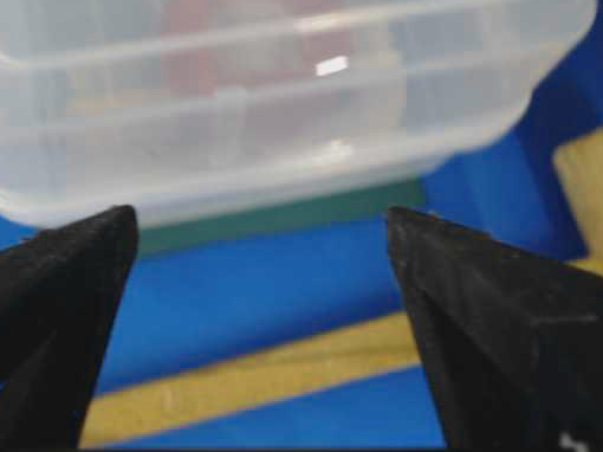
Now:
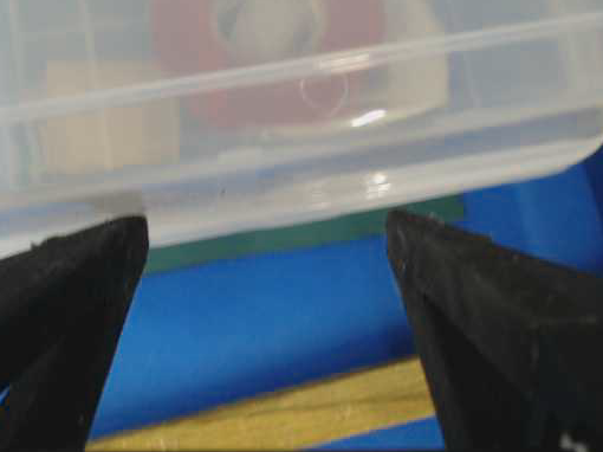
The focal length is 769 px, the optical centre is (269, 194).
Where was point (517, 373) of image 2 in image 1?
on the gripper
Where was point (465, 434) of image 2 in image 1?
on the gripper
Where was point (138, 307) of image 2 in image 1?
[147, 278]
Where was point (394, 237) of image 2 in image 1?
on the gripper
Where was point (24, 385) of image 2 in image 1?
on the gripper
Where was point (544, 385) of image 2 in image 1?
on the gripper
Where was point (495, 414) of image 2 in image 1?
on the gripper
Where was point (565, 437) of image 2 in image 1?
on the gripper
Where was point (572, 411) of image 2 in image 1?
on the gripper
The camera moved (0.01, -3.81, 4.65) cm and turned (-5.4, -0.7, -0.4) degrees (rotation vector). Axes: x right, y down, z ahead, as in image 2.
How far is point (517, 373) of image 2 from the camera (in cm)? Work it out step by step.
Same point in image 1: it moves with the camera, so can't triangulate
Estimated depth ~ 9.4 cm
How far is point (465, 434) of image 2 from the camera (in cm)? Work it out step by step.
Same point in image 1: it moves with the camera, so can't triangulate
Estimated depth ~ 11.7 cm
